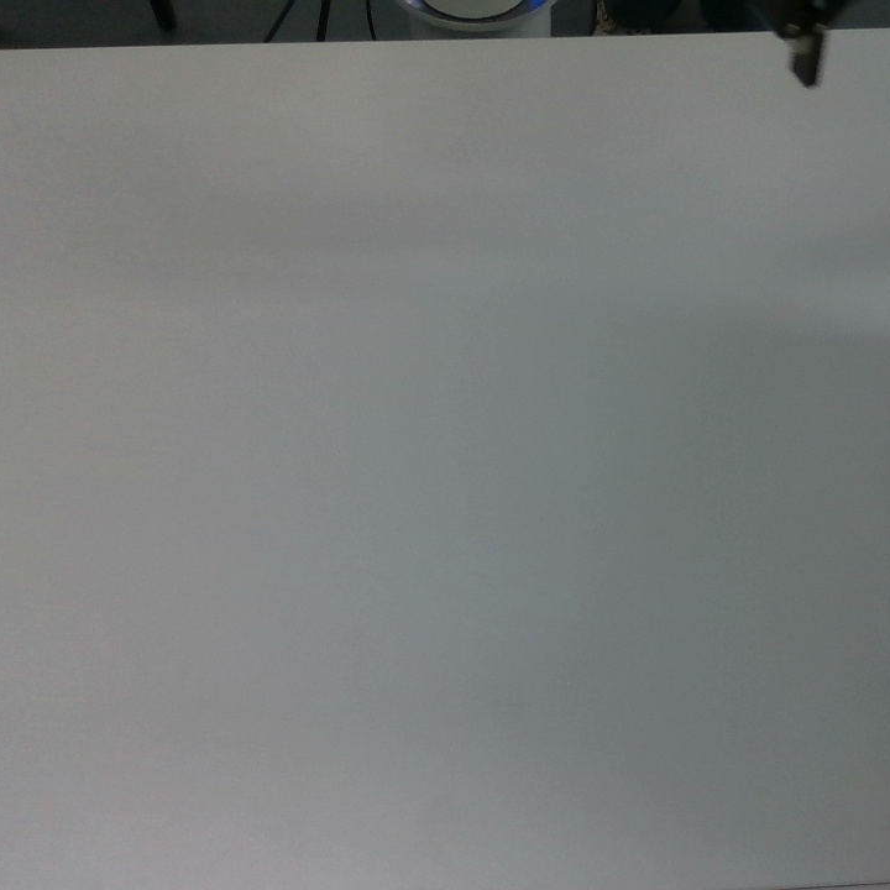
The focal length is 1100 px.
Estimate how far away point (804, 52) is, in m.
0.612
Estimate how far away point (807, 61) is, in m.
0.619
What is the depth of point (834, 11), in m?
0.589
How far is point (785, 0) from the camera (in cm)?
57.1
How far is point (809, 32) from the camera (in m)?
0.594
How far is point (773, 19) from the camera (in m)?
0.589
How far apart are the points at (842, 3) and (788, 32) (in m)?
0.032
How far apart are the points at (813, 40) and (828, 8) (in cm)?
2.3
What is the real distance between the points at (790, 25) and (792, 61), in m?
0.046
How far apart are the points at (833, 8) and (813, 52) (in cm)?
2.9
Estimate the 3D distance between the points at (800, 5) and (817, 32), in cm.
2.5
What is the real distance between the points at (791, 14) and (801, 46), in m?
0.033
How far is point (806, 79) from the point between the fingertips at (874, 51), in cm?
4.9
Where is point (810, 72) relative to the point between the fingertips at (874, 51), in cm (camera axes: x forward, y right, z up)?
-1.9, -4.2, -1.9
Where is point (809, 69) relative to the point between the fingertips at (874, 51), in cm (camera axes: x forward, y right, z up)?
-2.1, -4.3, -1.8
